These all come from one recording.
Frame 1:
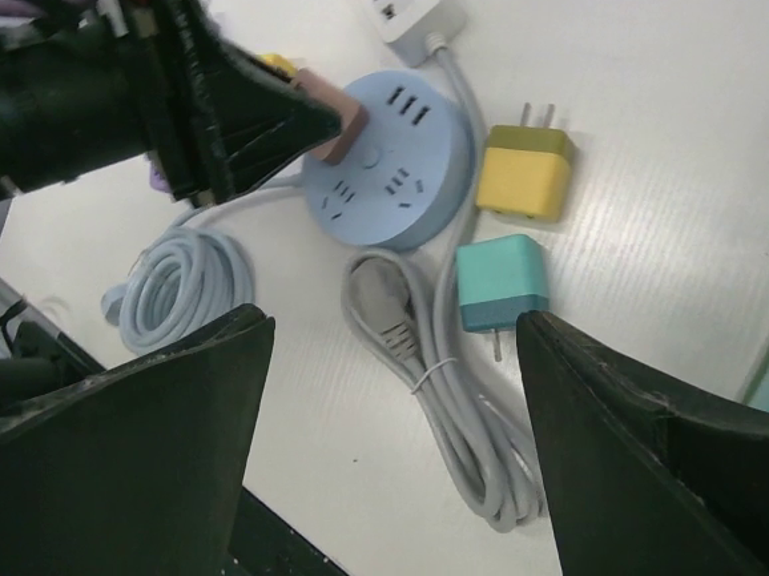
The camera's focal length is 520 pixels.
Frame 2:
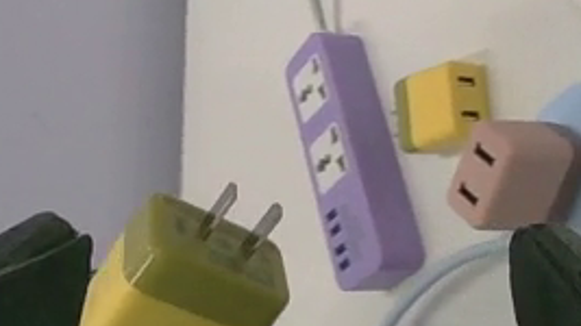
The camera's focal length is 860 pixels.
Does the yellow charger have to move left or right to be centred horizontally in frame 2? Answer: right
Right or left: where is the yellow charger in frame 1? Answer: right
